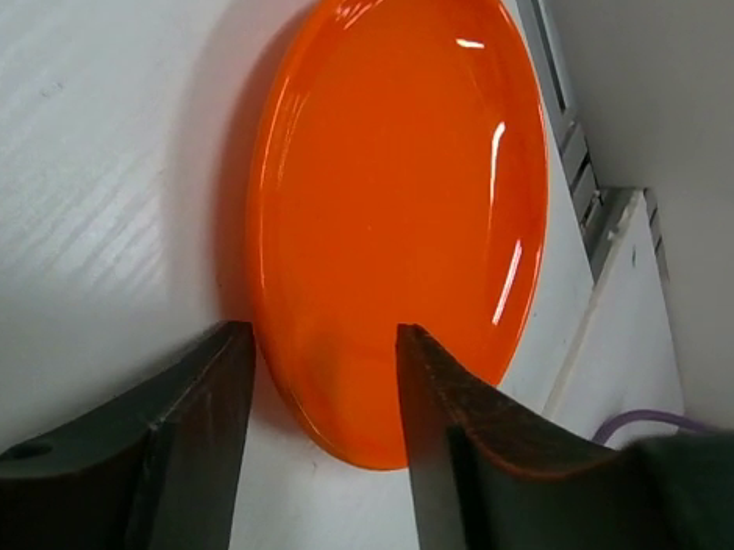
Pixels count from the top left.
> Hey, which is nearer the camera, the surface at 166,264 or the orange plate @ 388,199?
That would be the surface at 166,264.
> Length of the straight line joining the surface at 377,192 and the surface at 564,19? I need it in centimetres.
Around 21.5 cm, point to point.
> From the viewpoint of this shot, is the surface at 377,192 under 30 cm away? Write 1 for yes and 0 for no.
1
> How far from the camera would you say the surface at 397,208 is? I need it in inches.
The depth is 7.3 in.
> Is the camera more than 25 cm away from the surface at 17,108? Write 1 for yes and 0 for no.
0
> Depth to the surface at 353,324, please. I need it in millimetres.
The surface at 353,324 sits about 176 mm away.
